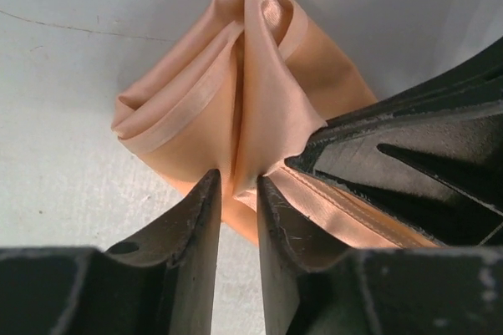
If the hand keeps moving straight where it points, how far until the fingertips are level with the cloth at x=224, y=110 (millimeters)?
19mm.
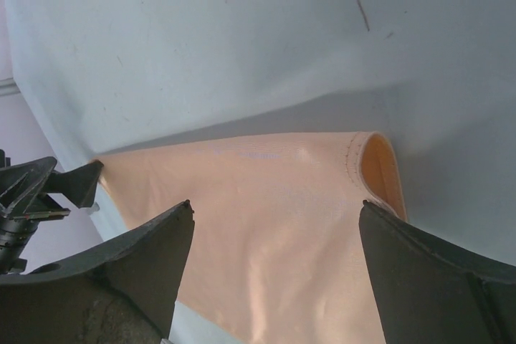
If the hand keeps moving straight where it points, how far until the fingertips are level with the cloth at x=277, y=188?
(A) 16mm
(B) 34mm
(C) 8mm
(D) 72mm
B
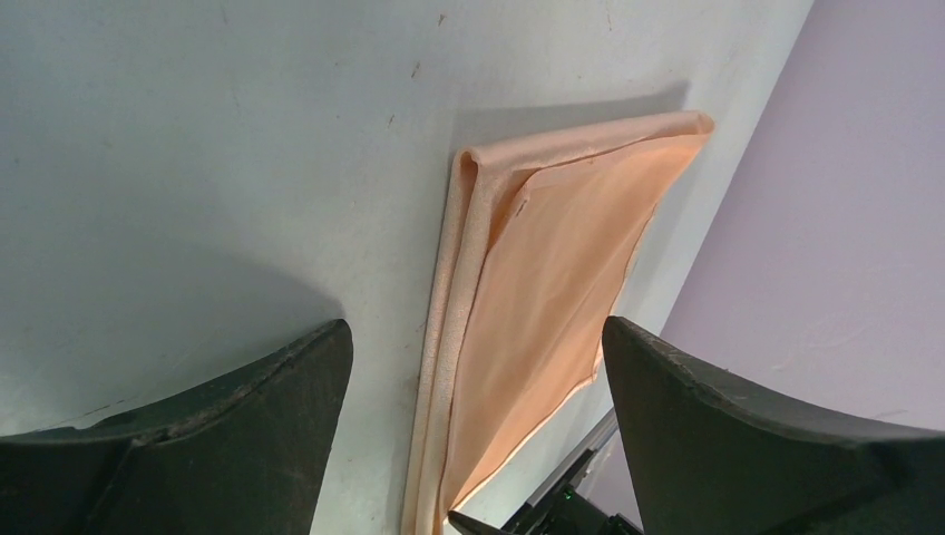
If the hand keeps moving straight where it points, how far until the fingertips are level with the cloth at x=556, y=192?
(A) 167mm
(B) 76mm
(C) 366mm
B
